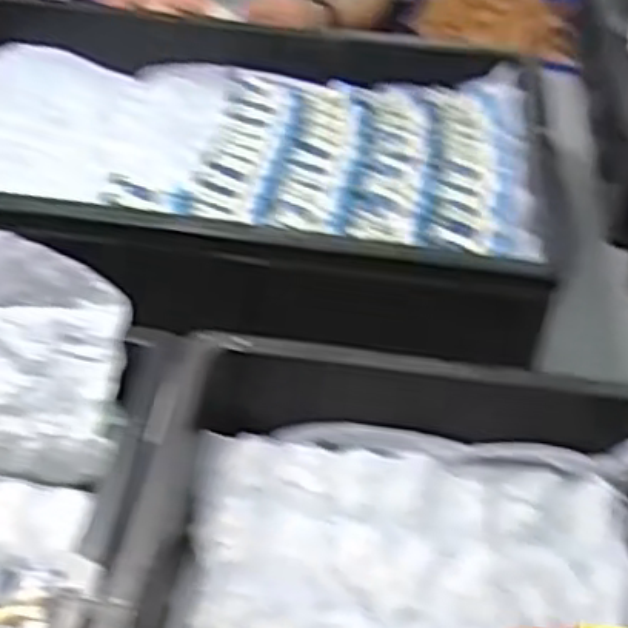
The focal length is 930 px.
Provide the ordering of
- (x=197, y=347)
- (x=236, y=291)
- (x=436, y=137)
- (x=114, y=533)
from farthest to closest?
(x=436, y=137), (x=236, y=291), (x=197, y=347), (x=114, y=533)

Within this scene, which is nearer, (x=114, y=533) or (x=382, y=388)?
(x=114, y=533)

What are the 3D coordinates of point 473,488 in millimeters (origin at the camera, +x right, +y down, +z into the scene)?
(101, 111, 589)

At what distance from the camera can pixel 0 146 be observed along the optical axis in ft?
2.788

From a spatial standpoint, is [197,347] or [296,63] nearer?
[197,347]

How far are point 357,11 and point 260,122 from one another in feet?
1.989

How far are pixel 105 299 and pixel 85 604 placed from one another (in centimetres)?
25.7

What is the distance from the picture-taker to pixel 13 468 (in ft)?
1.834

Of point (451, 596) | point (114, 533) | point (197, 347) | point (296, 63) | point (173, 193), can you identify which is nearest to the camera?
point (114, 533)

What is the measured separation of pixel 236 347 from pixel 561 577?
0.799ft

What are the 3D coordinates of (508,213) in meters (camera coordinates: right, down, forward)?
(0.157, -0.079, 0.786)

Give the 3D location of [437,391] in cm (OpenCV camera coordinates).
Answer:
(8.3, 5.3, 62.8)

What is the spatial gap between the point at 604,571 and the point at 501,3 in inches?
87.48

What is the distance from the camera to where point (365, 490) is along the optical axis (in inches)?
22.88

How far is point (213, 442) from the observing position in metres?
0.598

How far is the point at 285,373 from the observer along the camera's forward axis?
2.018ft

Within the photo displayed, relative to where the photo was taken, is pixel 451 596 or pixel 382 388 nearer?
pixel 451 596

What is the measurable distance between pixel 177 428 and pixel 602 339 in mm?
406

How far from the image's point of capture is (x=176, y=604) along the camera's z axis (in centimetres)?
50.4

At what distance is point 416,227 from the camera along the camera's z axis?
76.7cm

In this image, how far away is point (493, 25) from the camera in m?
2.534

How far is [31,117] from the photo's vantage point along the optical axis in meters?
0.905

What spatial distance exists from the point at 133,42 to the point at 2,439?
1.937ft
